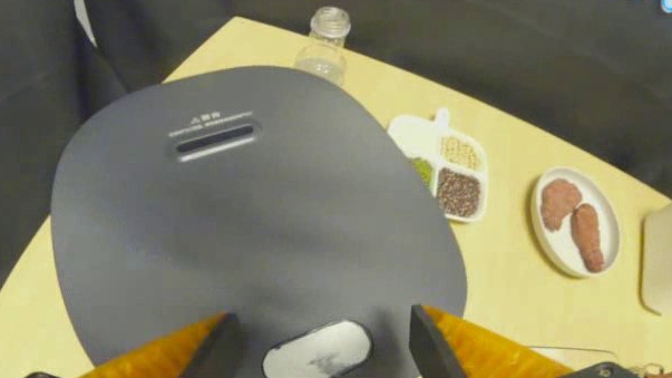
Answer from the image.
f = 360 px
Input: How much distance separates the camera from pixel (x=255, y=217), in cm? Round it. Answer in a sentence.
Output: The distance from the camera to pixel (x=255, y=217) is 20 cm.
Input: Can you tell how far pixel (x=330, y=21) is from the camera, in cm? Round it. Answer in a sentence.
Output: From the viewpoint of this photo, pixel (x=330, y=21) is 34 cm away.
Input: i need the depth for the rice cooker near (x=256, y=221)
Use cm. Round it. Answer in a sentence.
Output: The z-distance from the camera to the rice cooker near (x=256, y=221) is 20 cm.
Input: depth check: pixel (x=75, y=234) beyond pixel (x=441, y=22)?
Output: no
